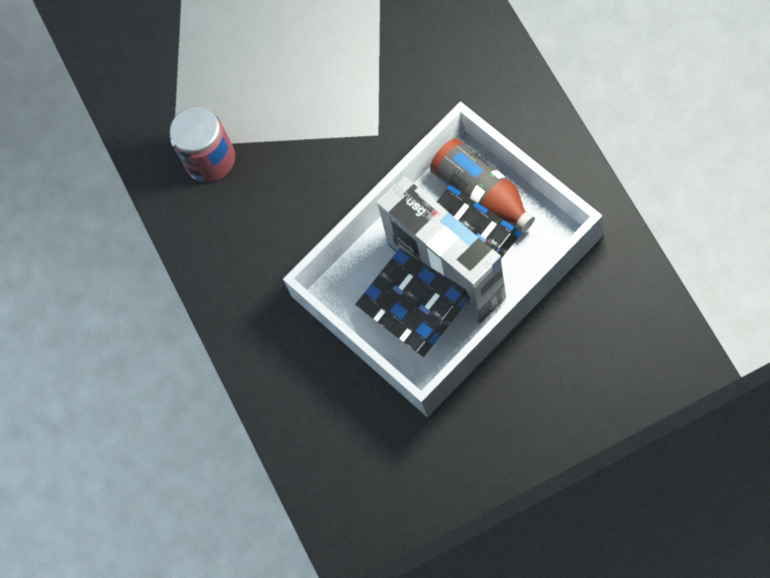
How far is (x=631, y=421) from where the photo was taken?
118.05 inches

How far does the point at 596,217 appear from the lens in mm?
3047

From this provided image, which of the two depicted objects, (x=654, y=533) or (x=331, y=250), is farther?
(x=331, y=250)

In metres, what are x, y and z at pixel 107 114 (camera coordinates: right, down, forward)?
(-0.461, -0.290, 3.323)

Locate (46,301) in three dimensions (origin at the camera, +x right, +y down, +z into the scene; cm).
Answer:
(-71.9, 2.6, 424.3)

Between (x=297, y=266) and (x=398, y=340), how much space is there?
19.4cm

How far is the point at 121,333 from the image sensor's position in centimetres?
419.1

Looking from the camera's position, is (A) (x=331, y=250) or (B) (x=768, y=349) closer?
(A) (x=331, y=250)

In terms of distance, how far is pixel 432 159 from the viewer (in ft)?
10.456

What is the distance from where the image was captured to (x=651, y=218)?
13.499 ft

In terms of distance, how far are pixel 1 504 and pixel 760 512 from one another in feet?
5.619

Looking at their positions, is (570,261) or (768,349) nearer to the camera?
(570,261)

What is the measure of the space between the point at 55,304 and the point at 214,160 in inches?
45.71

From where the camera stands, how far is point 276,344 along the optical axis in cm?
312.7

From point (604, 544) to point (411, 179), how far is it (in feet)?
2.337

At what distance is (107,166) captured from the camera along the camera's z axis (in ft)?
14.245

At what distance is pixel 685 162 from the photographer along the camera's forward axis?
163.36 inches
